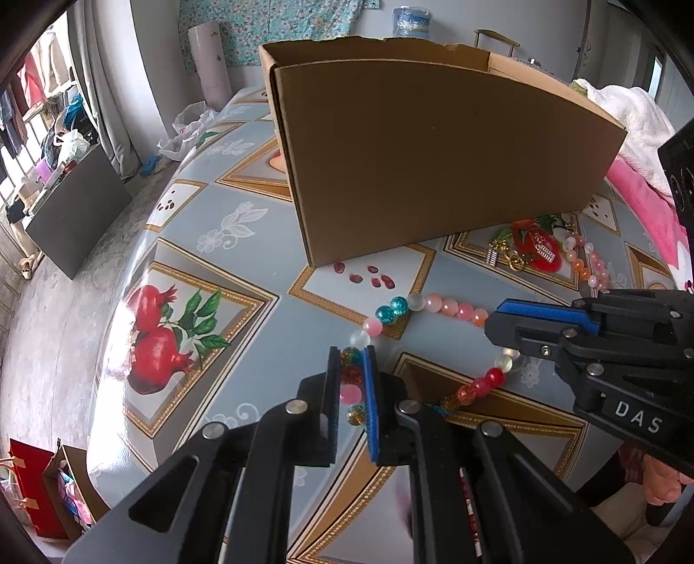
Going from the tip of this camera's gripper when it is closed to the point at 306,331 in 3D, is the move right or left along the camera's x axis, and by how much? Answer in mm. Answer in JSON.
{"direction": "left", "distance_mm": 21}

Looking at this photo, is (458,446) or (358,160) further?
(358,160)

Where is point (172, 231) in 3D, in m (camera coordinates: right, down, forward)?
(-0.142, -0.049, 0.178)

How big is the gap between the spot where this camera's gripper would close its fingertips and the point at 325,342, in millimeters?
15

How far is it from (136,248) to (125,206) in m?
1.282

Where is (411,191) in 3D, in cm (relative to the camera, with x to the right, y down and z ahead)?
(3.1, -4.9, 12.2)

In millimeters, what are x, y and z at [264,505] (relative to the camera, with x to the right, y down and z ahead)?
(-17, 42, 39)

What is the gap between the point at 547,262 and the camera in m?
0.154

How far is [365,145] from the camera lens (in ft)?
0.308

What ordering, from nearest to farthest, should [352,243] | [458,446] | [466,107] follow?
1. [458,446]
2. [466,107]
3. [352,243]

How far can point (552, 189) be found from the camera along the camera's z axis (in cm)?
14.8

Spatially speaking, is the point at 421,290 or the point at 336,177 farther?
the point at 421,290

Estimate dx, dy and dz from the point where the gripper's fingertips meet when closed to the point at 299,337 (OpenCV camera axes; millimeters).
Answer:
(-25, -12, 3)

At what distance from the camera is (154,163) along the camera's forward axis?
3.551 feet

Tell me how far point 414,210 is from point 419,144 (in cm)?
4.1

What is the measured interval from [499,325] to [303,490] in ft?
0.373

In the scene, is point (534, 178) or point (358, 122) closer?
point (358, 122)

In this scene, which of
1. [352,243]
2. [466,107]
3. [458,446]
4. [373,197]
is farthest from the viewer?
[352,243]

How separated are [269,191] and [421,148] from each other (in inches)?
5.34

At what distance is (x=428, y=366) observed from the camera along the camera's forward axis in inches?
4.84

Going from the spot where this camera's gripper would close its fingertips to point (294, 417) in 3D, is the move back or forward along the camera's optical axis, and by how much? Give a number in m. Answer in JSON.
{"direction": "back", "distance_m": 0.061}

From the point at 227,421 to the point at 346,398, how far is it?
60 millimetres

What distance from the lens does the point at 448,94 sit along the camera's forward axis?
0.077 metres

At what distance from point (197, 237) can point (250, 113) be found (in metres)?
0.258

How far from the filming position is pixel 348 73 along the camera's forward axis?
0.066 m

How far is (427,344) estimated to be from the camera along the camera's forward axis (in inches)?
5.07

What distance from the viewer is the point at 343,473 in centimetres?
9.8
